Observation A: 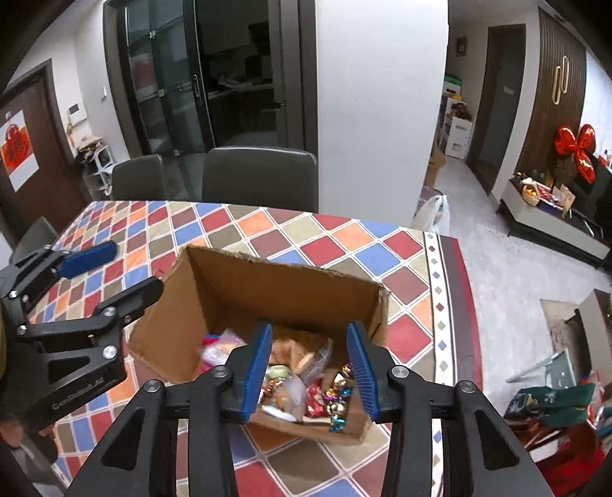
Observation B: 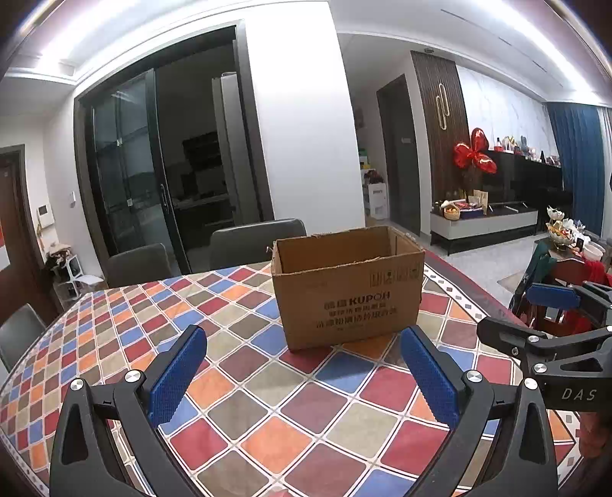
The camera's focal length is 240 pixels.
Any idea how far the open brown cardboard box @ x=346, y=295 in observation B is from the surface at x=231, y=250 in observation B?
In the real scene, the open brown cardboard box @ x=346, y=295 in observation B and the surface at x=231, y=250 in observation B are separated by 607mm, point to point.

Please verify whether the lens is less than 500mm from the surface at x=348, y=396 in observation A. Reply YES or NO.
YES

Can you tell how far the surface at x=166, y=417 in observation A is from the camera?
The distance from the camera to the surface at x=166, y=417 in observation A is 59mm.

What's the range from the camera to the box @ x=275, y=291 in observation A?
Looking through the camera, the box @ x=275, y=291 in observation A is about 273mm away.

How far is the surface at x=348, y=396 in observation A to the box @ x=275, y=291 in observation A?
The Euclidean distance from the surface at x=348, y=396 in observation A to the box @ x=275, y=291 in observation A measures 160mm.

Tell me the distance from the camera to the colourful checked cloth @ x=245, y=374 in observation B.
In camera coordinates, the colourful checked cloth @ x=245, y=374 in observation B has a depth of 342mm.

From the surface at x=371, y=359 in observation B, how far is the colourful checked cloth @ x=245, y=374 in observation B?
The distance of the surface at x=371, y=359 in observation B from the colourful checked cloth @ x=245, y=374 in observation B is about 203mm.

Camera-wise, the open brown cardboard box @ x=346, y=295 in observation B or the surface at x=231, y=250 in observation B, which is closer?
Out of the open brown cardboard box @ x=346, y=295 in observation B and the surface at x=231, y=250 in observation B, closest to the camera is the open brown cardboard box @ x=346, y=295 in observation B.

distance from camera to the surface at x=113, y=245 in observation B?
The surface at x=113, y=245 in observation B lies at roughly 1499mm from the camera.

